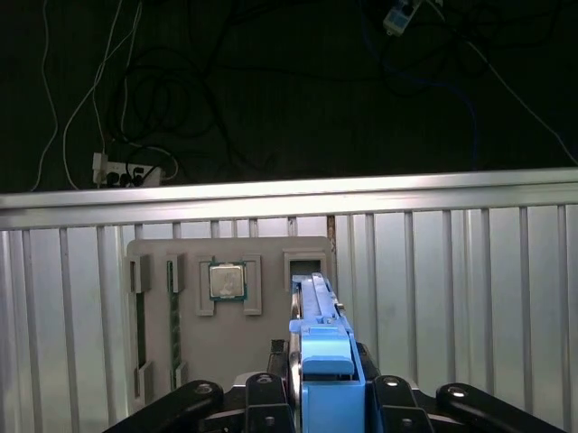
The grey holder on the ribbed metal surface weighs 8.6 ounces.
> Camera distance of pixel [560, 352] (cm)? Number only.
36.8
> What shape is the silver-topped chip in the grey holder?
The chip is roughly square.
> What distance is pixel [128, 392] from the camera at (cm)? Number only.
37.0
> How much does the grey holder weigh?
The grey holder weighs 8.6 ounces.
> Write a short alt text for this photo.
Blue gripper over a grey holder with a chip
> Which of these is closer to the viewer: the grey fixture plate near [227, 346] or the spot near [327, 370]?
spot near [327, 370]
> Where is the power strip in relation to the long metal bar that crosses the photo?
The power strip is on the dark floor, just beyond the metal bar.
